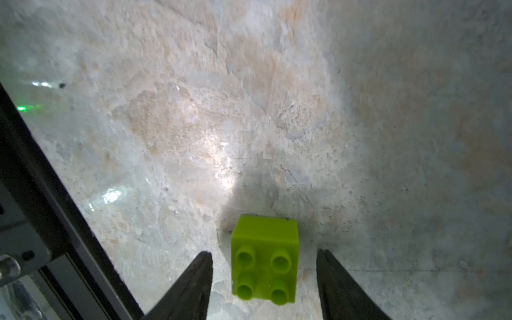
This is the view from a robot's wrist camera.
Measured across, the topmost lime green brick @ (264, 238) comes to 31 millimeters.
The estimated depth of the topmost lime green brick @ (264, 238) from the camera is 84 millimeters.
